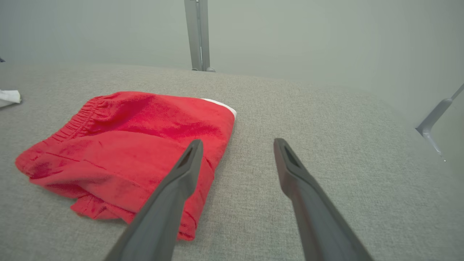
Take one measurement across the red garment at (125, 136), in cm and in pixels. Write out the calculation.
True size ≈ 13.2 cm
Endpoints: (107, 218), (136, 92)
Apparent size = √((136 - 107)² + (218 - 92)²) = 129 px
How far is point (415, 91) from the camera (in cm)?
65.9
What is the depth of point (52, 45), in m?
0.658
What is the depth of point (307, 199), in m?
0.070
